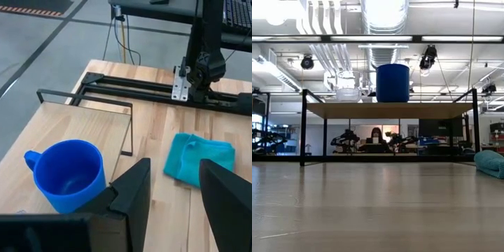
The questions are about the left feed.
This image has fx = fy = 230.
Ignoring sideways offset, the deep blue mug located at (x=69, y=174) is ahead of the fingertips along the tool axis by 20.7 cm.
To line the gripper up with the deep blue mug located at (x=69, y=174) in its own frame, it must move 13.1 cm down.
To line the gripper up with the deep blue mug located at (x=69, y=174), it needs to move 14.3 cm to the left.
